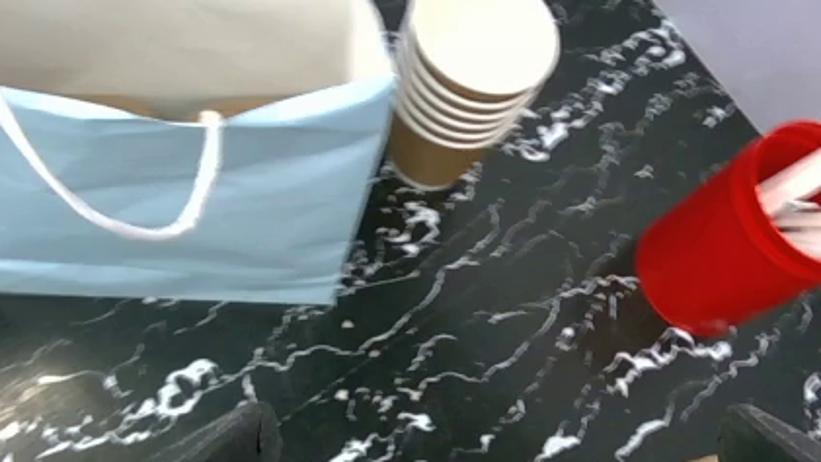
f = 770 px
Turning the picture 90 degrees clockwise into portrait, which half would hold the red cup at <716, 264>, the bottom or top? Bottom
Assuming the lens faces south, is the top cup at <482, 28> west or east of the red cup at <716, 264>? East
